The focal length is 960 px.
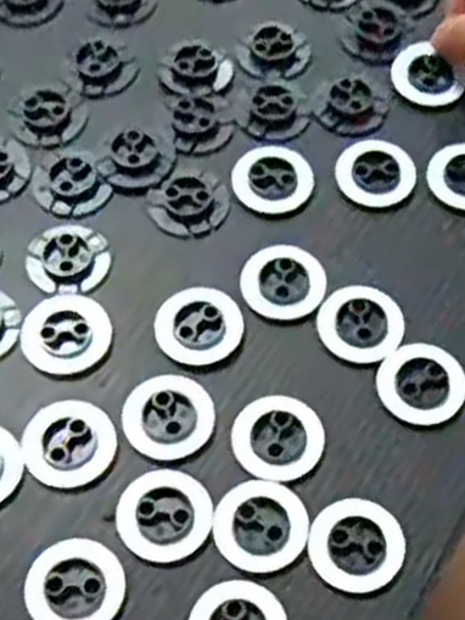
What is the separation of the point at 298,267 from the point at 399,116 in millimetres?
78

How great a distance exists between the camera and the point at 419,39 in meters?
0.375

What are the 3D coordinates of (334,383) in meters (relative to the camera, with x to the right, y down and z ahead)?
(0.033, 0.024, 0.308)

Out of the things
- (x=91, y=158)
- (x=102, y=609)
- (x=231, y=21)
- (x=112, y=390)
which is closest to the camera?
(x=102, y=609)

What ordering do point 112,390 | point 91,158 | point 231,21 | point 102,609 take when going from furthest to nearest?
point 231,21 → point 91,158 → point 112,390 → point 102,609

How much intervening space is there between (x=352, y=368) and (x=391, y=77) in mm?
122

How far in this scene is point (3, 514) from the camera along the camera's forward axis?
286mm

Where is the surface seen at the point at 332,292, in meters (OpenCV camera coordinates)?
(0.033, -0.005, 0.320)

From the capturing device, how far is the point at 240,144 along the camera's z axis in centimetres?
35.5

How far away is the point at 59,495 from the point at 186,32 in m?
0.189

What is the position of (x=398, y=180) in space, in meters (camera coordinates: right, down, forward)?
(0.059, -0.045, 0.344)

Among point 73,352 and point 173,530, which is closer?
point 173,530

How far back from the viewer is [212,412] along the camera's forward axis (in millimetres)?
301

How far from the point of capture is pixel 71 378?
308 mm

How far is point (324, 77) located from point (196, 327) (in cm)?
11.7

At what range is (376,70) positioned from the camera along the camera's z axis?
37.1 centimetres

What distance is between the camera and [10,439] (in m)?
0.297

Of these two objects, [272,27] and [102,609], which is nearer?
[102,609]

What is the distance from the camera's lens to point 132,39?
378 mm

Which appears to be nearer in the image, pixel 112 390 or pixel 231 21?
pixel 112 390

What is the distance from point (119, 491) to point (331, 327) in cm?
8.7

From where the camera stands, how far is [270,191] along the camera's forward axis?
1.127 ft

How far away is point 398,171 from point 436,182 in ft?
0.046
